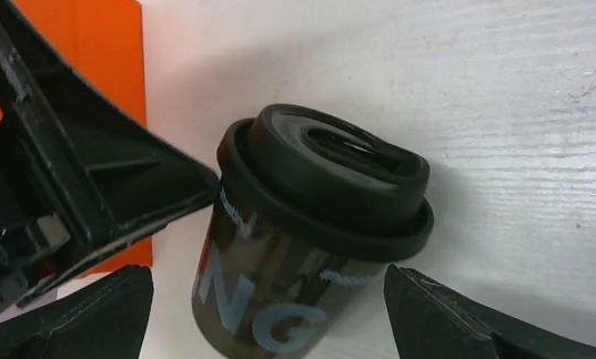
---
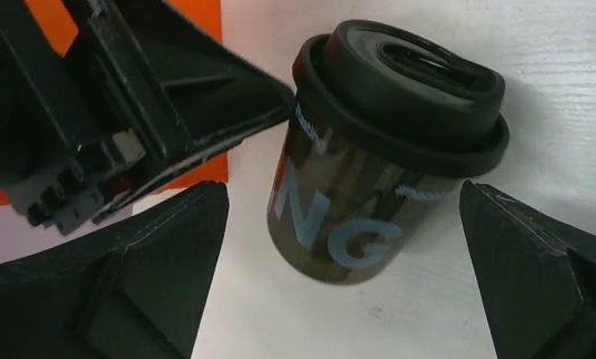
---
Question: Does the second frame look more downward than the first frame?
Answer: yes

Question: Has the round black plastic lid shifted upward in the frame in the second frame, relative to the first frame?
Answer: yes

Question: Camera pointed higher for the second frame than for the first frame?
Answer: no

